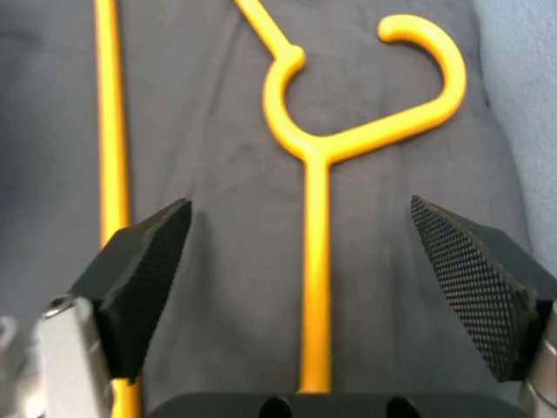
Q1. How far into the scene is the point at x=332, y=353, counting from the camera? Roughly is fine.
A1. 5 inches

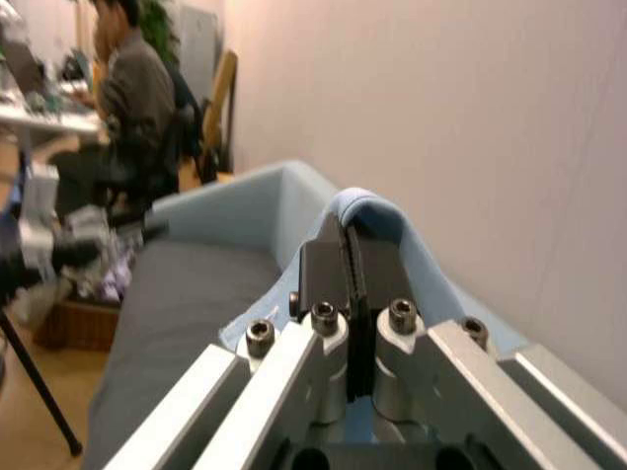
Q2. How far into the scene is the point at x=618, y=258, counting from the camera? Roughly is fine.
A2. 19 inches

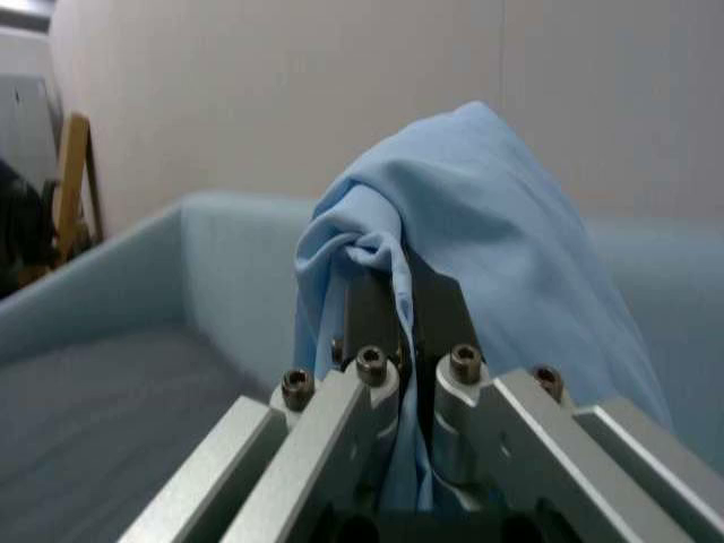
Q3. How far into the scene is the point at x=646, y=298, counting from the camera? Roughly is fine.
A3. 15 inches

